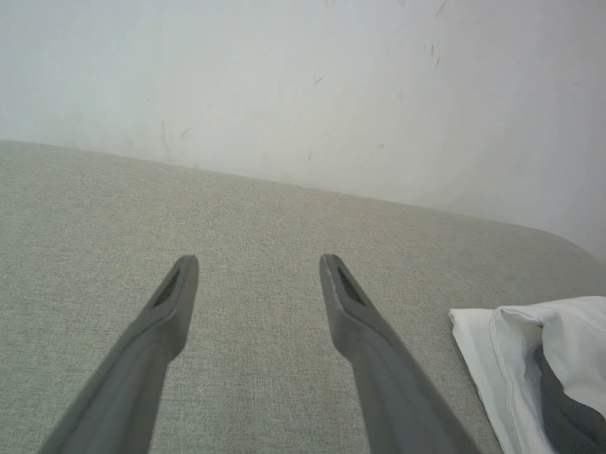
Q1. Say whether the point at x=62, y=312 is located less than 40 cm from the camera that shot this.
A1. yes

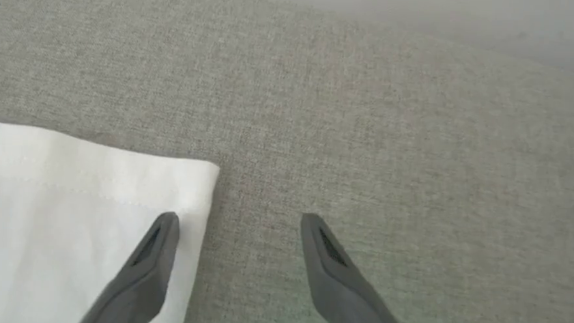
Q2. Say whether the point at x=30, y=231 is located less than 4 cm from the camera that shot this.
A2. no

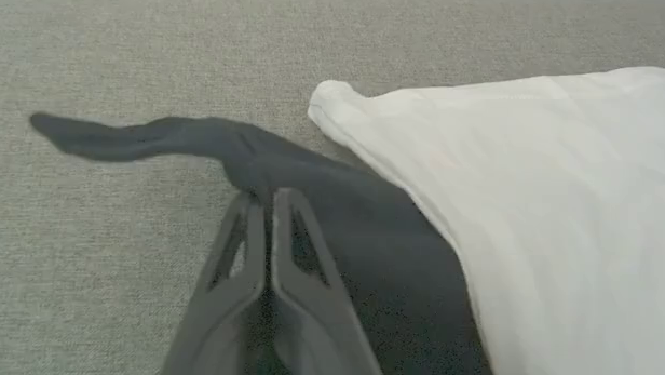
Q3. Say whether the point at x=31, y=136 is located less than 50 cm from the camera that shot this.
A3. yes

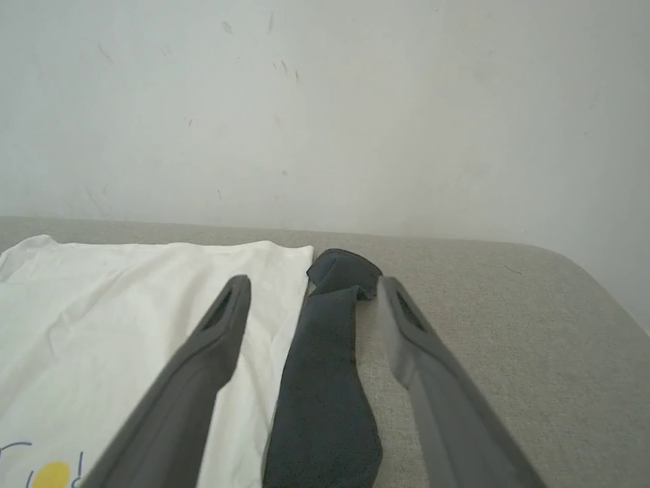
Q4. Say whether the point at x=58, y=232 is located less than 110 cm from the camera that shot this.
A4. yes

